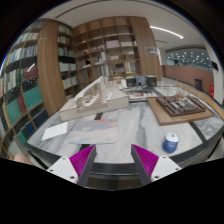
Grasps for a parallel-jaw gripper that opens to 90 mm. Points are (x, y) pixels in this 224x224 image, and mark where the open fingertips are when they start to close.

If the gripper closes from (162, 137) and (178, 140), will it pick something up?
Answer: Yes

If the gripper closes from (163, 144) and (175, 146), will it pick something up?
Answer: No

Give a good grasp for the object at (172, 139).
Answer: [[160, 142], [178, 145]]

